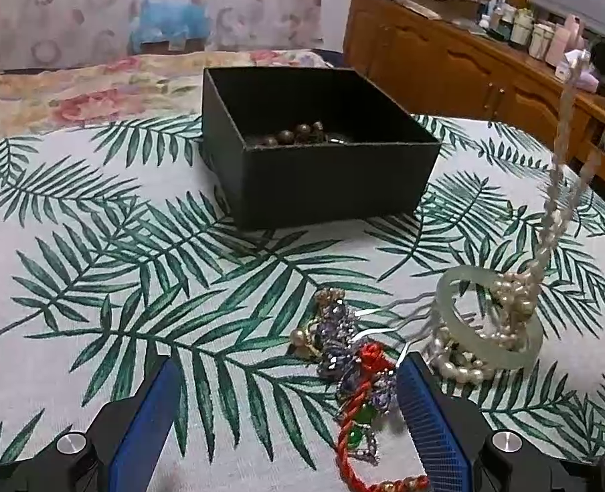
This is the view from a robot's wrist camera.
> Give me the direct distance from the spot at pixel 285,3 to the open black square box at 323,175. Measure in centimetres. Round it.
205 cm.
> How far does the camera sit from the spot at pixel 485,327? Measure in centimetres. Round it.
21 cm.
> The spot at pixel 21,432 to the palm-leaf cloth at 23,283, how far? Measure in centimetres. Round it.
9 cm.
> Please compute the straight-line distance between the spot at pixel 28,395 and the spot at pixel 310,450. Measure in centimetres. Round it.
12 cm.
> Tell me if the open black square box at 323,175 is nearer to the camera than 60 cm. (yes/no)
Yes.
